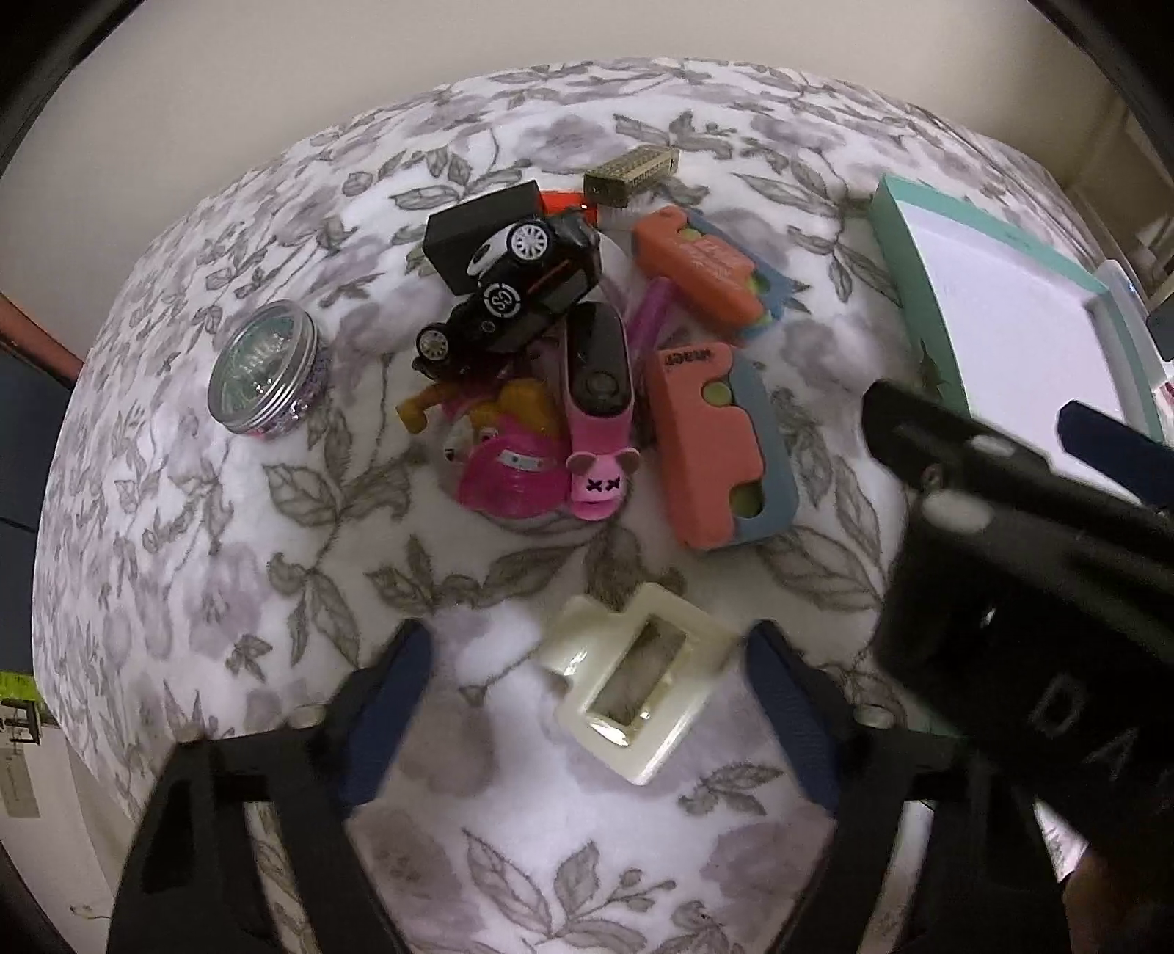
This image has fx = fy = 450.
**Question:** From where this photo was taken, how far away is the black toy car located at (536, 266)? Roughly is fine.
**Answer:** It's about 0.11 meters away.

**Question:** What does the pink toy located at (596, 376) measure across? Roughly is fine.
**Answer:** That'd be about 0.02 meters.

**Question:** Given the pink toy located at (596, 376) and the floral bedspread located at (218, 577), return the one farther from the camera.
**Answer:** The floral bedspread.

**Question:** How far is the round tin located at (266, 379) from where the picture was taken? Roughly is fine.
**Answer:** I'd estimate 0.17 meters.

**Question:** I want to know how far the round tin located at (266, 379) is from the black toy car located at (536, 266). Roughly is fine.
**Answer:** Just about 0.15 meters.

